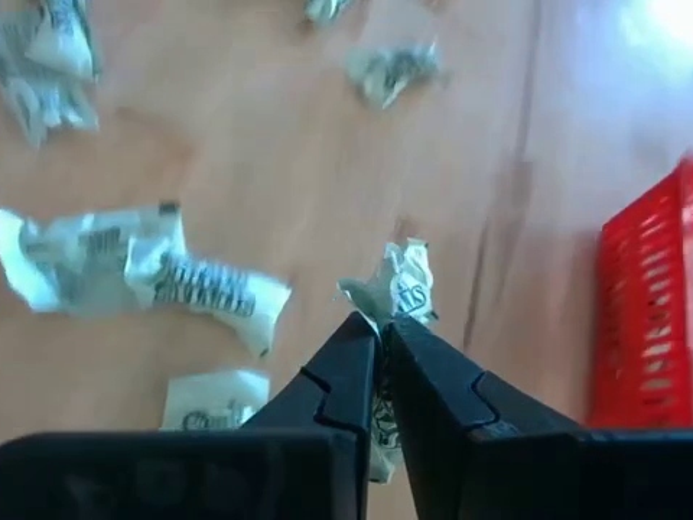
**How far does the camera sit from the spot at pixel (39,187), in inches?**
It's 6.2 in away.

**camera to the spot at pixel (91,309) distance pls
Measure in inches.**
Maybe 6.0 in.

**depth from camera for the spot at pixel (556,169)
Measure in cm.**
Close to 25.6 cm.

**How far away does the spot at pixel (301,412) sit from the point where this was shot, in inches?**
The spot at pixel (301,412) sits about 2.5 in away.

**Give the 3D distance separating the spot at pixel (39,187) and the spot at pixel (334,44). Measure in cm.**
They're about 14.2 cm apart.

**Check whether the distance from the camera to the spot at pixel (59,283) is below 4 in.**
No.

